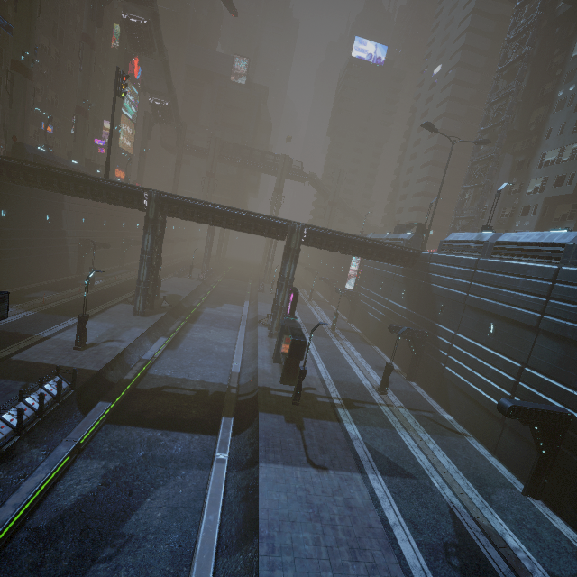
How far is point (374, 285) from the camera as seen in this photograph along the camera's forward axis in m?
39.4

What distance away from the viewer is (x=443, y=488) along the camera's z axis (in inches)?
560

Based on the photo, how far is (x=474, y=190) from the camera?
44.1 meters

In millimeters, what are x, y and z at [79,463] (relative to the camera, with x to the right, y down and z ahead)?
(-9105, 7650, 12586)

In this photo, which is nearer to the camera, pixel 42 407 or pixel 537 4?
pixel 42 407

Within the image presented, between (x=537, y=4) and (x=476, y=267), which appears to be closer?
(x=476, y=267)

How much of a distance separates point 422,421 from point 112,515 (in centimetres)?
1844

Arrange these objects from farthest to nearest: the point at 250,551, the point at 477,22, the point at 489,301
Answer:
the point at 477,22 > the point at 489,301 > the point at 250,551

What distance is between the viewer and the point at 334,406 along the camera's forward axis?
64.4 ft

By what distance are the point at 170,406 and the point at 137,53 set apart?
57321 millimetres

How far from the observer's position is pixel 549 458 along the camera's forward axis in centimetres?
1445

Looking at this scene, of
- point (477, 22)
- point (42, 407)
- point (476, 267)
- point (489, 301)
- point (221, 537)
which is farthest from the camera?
point (477, 22)

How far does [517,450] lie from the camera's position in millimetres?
16531

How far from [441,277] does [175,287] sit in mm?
35421

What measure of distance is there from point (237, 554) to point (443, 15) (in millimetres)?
94961

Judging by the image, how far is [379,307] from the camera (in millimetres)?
36375

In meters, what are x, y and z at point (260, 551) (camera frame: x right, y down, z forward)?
(-0.95, 8.75, 9.61)

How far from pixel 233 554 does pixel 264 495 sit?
210 cm

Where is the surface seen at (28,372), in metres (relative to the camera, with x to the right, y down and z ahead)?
(-14.64, 4.74, 16.23)

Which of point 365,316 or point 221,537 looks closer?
point 221,537

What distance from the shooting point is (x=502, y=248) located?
20.7 metres

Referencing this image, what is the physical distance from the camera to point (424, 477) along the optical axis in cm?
1469

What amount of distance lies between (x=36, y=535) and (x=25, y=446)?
3915 mm
